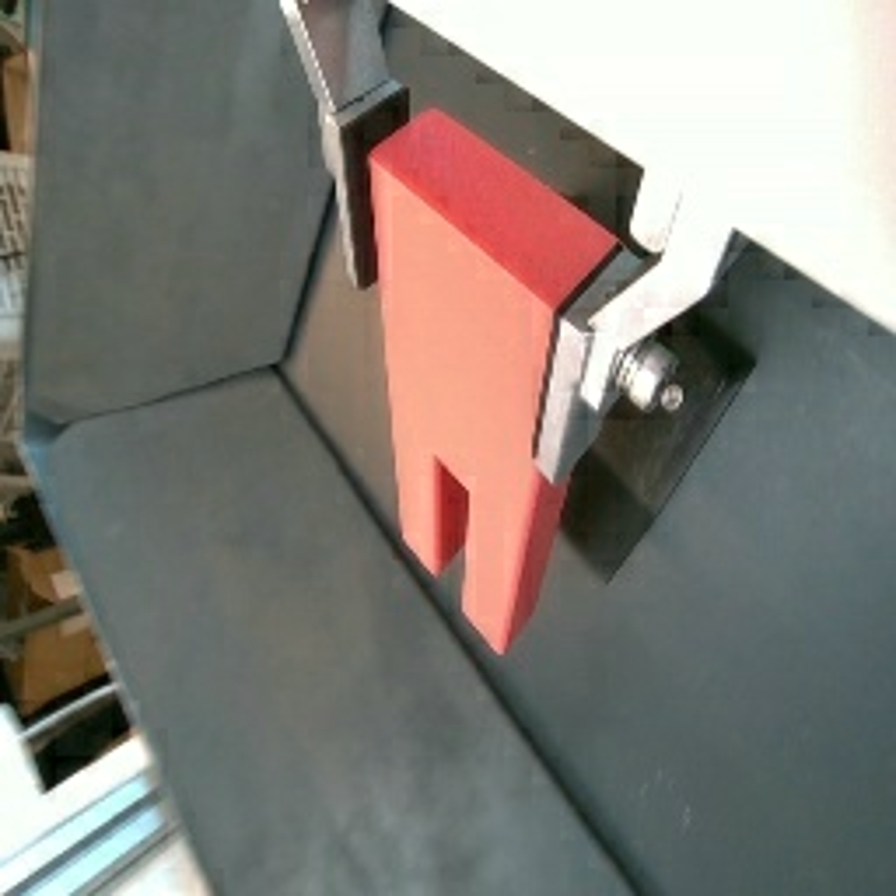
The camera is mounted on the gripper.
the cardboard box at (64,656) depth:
2030 millimetres.
